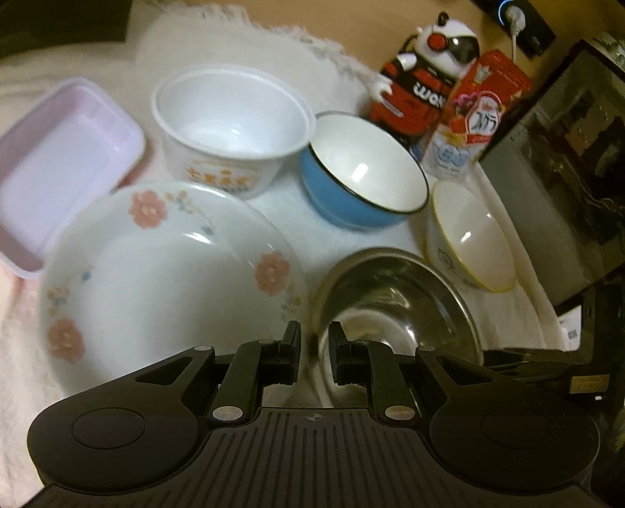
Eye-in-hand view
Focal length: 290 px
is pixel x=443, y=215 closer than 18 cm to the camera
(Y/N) N.
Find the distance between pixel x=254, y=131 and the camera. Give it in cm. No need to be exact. 30
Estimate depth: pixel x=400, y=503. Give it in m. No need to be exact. 0.03
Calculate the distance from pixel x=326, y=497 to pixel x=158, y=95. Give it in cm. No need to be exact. 27
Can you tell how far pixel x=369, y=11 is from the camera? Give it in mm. 319
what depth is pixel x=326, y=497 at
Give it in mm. 37
